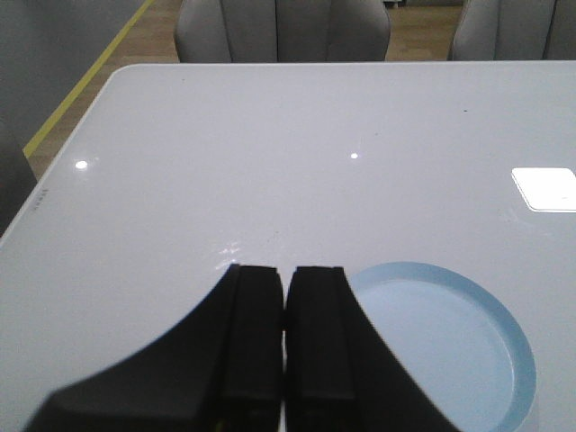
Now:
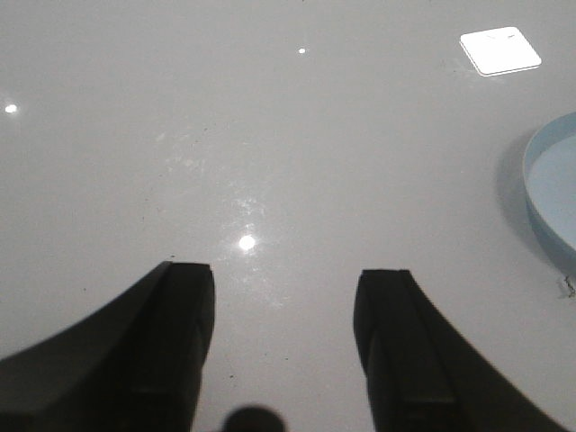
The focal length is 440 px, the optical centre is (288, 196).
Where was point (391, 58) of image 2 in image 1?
[451, 180]
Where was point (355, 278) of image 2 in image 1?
hidden
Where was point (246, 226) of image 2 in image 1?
hidden
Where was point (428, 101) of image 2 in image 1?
[482, 225]
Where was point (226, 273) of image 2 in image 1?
hidden
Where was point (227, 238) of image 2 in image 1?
hidden
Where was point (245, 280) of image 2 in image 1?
hidden
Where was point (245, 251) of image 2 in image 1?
hidden
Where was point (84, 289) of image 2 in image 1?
hidden
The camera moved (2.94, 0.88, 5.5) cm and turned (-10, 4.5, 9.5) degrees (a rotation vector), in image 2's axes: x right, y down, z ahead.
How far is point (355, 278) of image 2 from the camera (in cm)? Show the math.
Match in image 1: hidden, so can't triangulate
Depth ≈ 35.0 cm
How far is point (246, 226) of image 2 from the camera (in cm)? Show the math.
Match in image 1: hidden, so can't triangulate
Depth ≈ 38.8 cm
